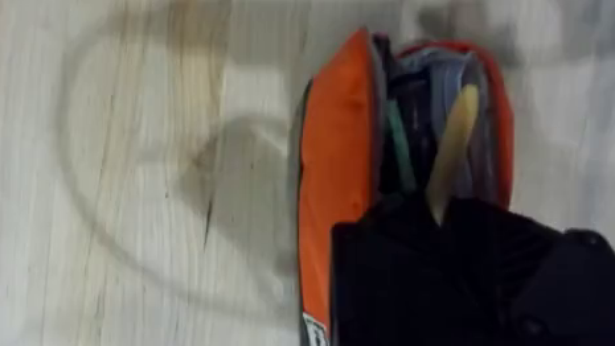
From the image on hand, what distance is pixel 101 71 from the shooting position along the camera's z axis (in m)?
0.284

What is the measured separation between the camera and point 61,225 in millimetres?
294

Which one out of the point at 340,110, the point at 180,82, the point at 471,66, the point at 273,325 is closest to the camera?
the point at 340,110

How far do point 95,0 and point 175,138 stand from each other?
0.089 meters

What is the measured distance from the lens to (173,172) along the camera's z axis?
294 mm

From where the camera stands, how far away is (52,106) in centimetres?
28.5

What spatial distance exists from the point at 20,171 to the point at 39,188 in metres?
0.014

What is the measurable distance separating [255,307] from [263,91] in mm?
135

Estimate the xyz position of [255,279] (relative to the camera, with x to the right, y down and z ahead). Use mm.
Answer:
(-32, 67, 305)

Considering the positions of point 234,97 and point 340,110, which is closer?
point 340,110

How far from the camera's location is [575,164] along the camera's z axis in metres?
0.308

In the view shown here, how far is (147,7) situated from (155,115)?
6.2 cm

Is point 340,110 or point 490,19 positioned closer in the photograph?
point 340,110

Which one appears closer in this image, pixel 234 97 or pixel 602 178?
pixel 234 97

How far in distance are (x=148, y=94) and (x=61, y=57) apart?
0.173 ft

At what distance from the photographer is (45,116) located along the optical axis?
285 millimetres

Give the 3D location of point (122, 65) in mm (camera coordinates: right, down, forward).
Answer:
(-108, -63, 284)

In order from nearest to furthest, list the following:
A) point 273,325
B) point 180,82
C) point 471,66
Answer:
point 471,66 → point 180,82 → point 273,325

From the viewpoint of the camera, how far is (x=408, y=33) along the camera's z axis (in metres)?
0.291

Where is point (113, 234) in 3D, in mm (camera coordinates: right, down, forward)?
(-118, 37, 296)

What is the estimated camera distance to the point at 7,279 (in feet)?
0.972

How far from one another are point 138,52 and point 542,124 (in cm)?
25.3

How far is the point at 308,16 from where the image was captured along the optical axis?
0.940 feet
